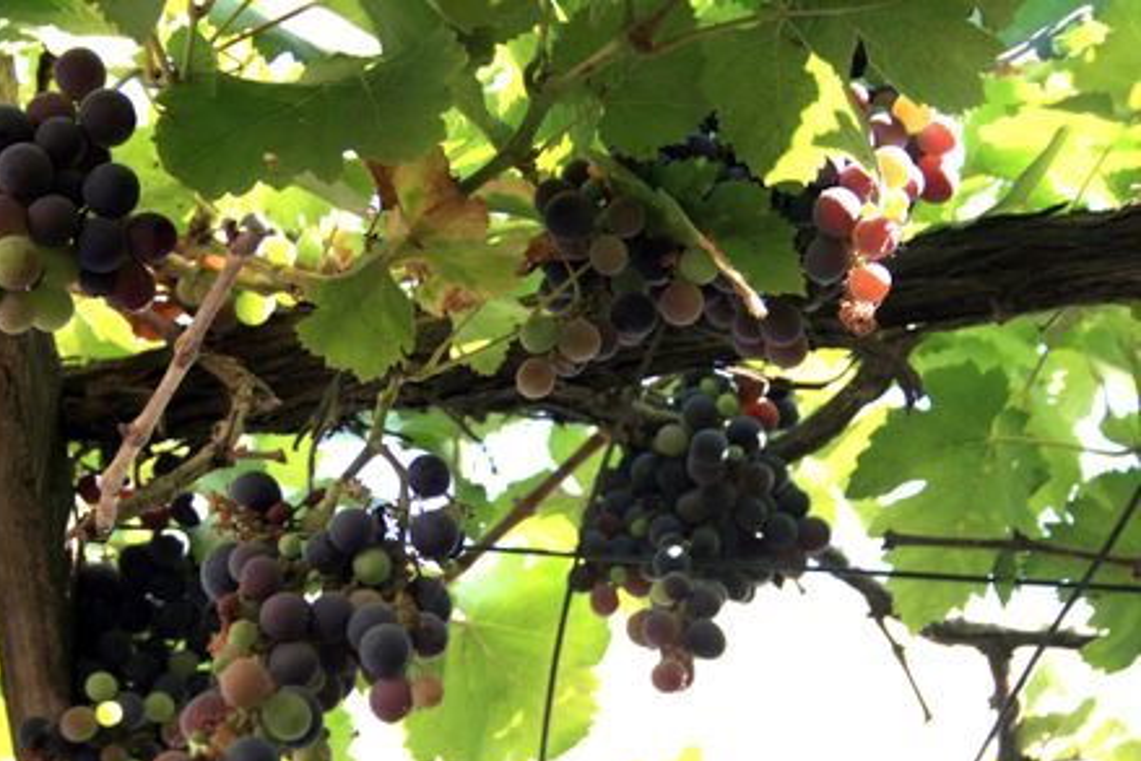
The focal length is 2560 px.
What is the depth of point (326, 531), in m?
0.84
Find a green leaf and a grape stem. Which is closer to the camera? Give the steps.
Green leaf: pixel (510, 671), depth ≈ 112.7 cm
Grape stem: pixel (167, 385), depth ≈ 82.9 cm
Comparison: 82.9 < 112.7
Closer to the camera: grape stem
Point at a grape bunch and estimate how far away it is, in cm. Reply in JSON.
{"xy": [302, 648], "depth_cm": 79.6}
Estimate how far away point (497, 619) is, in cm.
112.7
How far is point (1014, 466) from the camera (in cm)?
111.5
